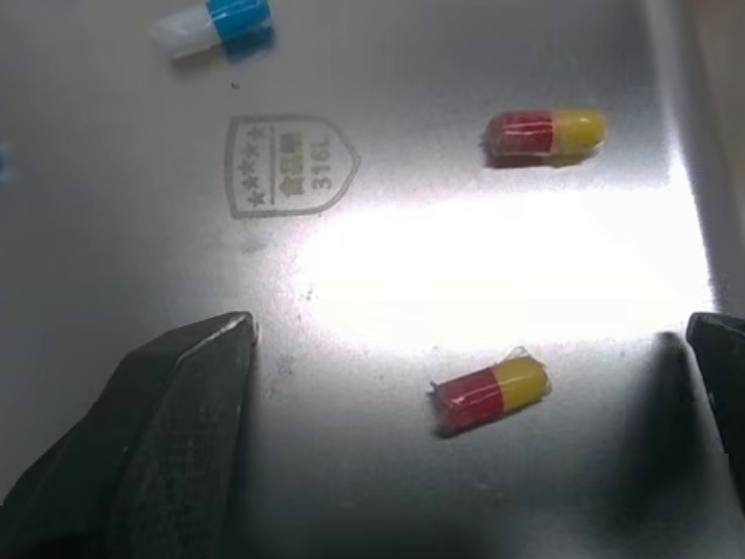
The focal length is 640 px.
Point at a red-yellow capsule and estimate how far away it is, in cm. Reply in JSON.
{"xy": [491, 389], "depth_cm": 9.8}
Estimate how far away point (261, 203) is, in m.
0.113
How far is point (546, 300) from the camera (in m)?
0.108
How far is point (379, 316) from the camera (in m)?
0.107
